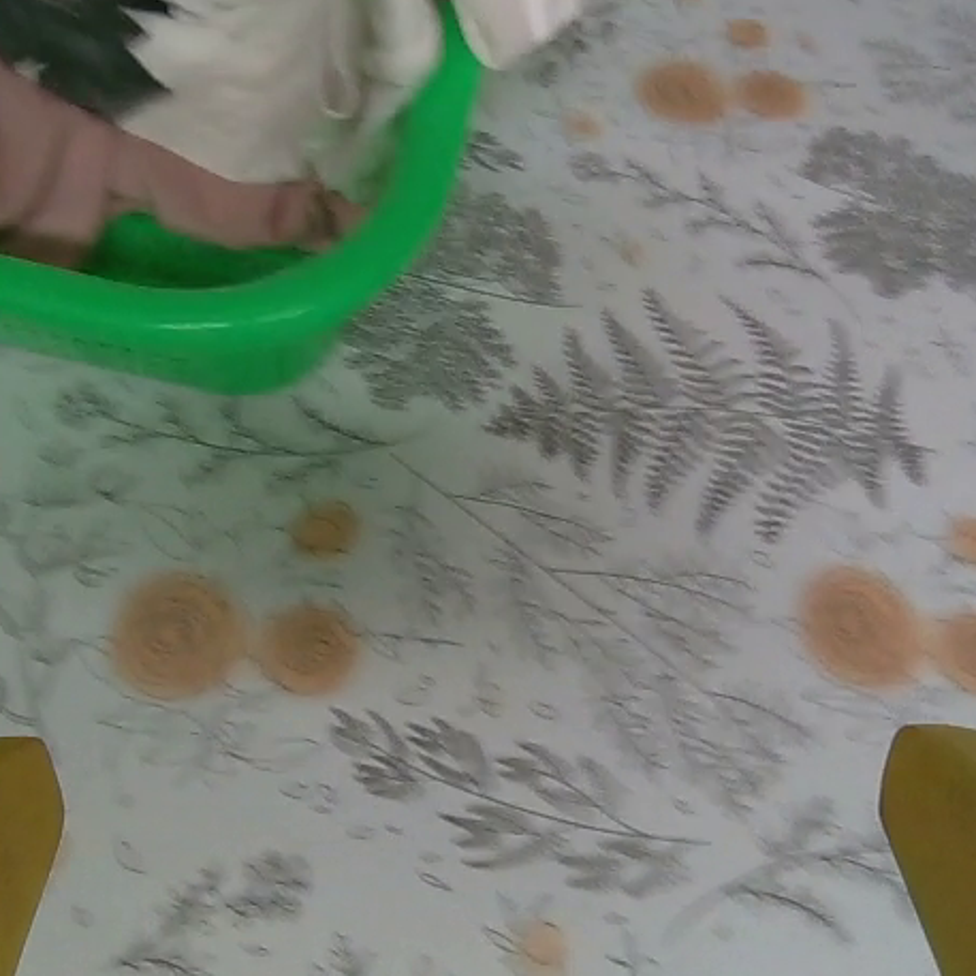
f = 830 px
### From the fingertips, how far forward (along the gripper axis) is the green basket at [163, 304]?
11cm or so.

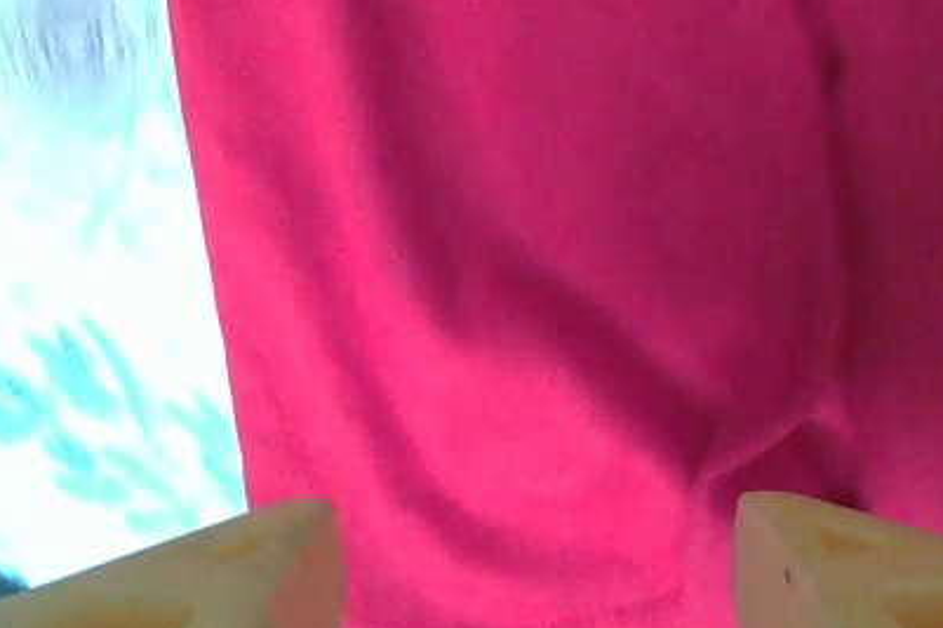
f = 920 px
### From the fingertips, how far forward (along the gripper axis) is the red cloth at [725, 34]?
8cm or so.

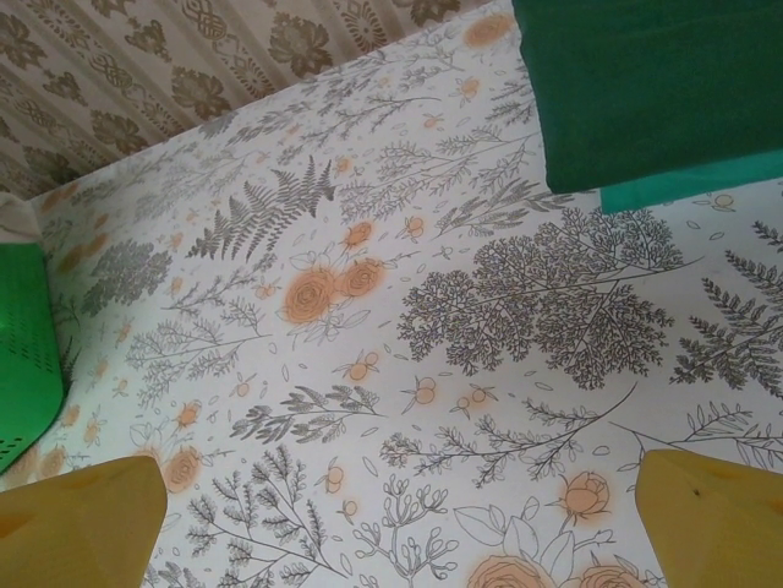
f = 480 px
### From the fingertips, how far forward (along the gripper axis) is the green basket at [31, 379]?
25cm or so.

